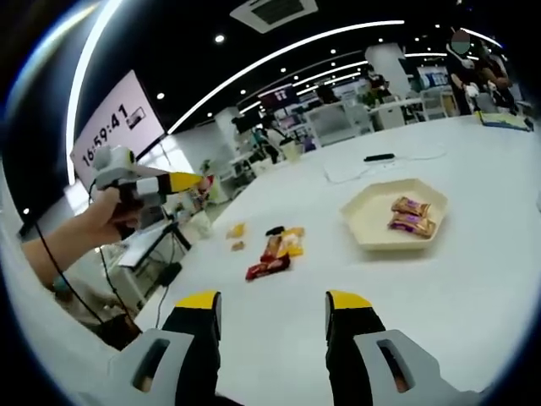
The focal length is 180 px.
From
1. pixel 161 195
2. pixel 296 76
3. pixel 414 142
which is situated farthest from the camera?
pixel 296 76

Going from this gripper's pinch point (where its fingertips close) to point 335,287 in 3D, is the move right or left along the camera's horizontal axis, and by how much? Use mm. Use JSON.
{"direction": "right", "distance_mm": 79}

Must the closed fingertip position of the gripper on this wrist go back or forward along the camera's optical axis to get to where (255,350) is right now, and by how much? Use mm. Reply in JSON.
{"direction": "forward", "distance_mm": 62}

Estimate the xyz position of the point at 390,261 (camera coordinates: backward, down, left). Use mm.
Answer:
(-219, 78, -174)

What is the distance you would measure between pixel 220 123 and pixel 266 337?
5.839 m

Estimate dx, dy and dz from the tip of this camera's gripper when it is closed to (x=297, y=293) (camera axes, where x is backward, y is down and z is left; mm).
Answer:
(-128, 76, -25)

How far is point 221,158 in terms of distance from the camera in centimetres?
517.1

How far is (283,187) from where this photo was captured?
0.716 metres

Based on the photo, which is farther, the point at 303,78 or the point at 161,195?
the point at 303,78

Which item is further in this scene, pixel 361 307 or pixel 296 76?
pixel 296 76

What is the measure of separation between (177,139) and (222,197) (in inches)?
98.73

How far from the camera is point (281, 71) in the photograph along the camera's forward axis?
4.178 m

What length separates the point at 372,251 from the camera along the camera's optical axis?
0.835ft

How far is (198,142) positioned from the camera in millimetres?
4817

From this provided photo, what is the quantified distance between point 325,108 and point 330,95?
0.893 feet

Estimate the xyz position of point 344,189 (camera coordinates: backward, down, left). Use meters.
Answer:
(-0.476, -0.058, -0.200)

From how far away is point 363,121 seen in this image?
7.367 feet

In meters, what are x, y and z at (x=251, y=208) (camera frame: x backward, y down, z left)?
(-0.674, -0.005, 0.084)

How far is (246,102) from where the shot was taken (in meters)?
4.880

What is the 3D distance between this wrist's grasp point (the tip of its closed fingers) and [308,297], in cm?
14.1

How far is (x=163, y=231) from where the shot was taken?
61.3 cm

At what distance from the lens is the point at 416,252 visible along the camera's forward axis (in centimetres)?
20.1

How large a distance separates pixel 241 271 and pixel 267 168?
2.539 ft

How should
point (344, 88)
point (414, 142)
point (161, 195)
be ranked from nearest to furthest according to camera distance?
point (161, 195) < point (414, 142) < point (344, 88)

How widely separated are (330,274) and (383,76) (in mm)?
4407

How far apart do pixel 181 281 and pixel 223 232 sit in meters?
0.227

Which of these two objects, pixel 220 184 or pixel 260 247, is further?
pixel 220 184
